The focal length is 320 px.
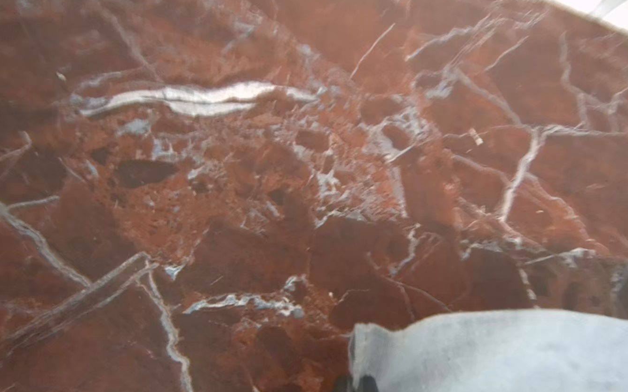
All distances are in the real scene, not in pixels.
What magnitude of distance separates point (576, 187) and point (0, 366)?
1.080 feet

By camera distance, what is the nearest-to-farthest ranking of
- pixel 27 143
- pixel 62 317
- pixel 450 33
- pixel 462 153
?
pixel 62 317 < pixel 27 143 < pixel 462 153 < pixel 450 33

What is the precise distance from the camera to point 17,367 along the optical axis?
0.146m

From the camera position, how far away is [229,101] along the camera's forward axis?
0.651 feet

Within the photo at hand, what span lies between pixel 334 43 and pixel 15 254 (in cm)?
20.1

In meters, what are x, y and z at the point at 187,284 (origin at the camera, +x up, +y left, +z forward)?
(-0.041, 0.060, 0.162)

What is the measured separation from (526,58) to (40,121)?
32.1cm

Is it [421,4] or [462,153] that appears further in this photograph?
[421,4]

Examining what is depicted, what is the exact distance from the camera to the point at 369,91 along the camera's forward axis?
21.2 cm

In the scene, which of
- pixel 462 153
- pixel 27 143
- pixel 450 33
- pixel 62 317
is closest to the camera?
pixel 62 317

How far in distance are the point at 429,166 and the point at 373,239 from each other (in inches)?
2.40

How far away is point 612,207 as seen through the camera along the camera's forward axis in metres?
0.201

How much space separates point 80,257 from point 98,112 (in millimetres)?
73

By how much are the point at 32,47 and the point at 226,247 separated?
147 mm

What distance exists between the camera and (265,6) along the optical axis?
0.227 meters

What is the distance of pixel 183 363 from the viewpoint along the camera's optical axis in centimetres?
15.0

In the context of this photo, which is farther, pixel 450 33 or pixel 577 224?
pixel 450 33

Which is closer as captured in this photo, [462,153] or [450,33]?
[462,153]

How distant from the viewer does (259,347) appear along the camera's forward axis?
15.4 centimetres

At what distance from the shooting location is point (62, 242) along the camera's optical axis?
164 mm

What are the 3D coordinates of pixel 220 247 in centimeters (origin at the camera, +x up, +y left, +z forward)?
(-2.5, 4.6, 16.9)

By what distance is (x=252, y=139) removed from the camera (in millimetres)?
192

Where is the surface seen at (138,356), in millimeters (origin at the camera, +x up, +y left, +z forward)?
(-67, 77, 150)
